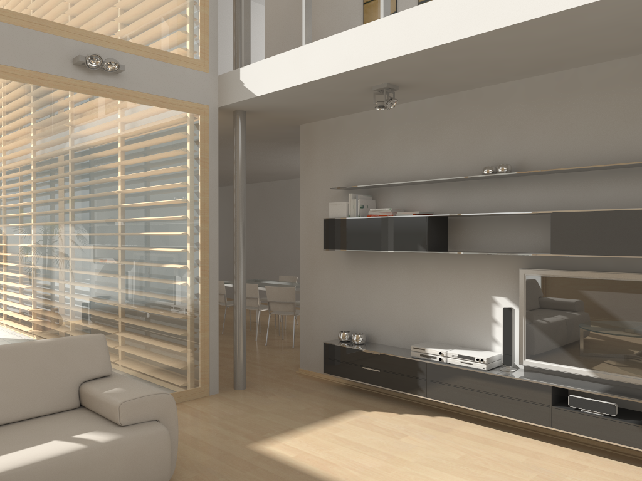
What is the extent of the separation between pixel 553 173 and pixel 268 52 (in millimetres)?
3680

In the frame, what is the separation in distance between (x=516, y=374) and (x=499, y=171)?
1.53m

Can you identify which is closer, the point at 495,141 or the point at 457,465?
the point at 457,465

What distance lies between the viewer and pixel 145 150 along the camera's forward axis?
471 centimetres

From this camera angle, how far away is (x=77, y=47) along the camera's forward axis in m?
4.30

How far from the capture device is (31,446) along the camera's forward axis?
9.20ft

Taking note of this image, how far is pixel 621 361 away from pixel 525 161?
1.58 meters

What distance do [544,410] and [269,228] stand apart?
353 inches

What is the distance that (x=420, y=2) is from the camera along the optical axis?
4929mm

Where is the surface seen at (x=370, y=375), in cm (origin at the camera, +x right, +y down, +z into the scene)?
(44, 121, 498)

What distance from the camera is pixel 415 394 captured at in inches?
183

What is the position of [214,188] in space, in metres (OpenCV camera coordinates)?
(-1.00, -0.49, 5.21)

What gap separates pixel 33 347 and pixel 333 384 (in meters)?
3.02

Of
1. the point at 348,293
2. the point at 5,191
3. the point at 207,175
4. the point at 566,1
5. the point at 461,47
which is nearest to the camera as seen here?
the point at 566,1

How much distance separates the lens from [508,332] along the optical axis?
423cm

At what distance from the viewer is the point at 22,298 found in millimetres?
4035

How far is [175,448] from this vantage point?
10.9 feet

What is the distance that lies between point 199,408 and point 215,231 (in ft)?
5.23

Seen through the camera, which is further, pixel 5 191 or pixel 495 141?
pixel 495 141

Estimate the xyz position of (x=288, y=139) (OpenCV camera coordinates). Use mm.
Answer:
(-414, -1266, 6995)

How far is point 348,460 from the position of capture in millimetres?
3687

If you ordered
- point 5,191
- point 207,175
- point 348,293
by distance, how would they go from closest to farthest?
1. point 5,191
2. point 207,175
3. point 348,293

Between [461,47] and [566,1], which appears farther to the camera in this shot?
[461,47]
